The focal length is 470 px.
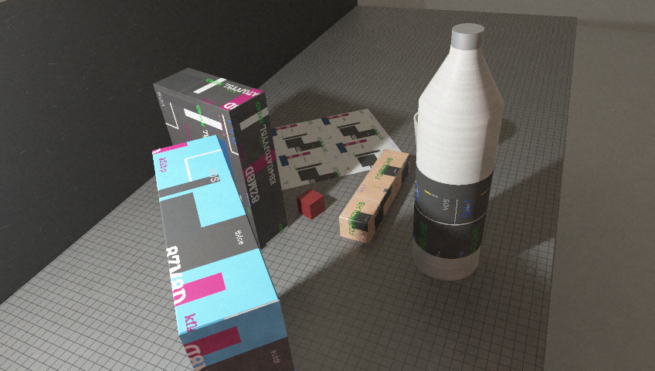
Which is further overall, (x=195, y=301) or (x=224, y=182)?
(x=224, y=182)

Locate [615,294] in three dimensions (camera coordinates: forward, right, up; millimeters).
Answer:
(1370, 841, -316)

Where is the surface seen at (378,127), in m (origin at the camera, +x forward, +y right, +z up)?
(0.925, 0.101, 0.115)

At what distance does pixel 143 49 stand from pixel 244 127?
327 millimetres

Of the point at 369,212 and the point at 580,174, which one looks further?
the point at 580,174

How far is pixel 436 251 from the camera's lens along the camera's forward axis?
1.908ft

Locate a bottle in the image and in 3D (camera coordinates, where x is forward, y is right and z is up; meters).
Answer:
(456, 158), at (0.493, 0.135, 0.028)

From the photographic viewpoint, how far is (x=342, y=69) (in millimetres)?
1161

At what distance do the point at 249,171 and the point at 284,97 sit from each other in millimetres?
498

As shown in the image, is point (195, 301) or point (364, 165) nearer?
point (195, 301)

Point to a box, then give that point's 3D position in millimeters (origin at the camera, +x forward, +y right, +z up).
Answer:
[217,264], at (291, -68, -49)

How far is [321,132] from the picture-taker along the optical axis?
3.037ft

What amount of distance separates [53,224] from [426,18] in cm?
115.1

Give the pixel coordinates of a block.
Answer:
[310,203]

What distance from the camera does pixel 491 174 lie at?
1.725 feet

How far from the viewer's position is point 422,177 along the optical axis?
0.538 metres

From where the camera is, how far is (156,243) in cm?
70.5

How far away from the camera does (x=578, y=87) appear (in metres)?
2.385

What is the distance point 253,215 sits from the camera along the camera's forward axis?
2.089 feet

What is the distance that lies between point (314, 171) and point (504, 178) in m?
0.316
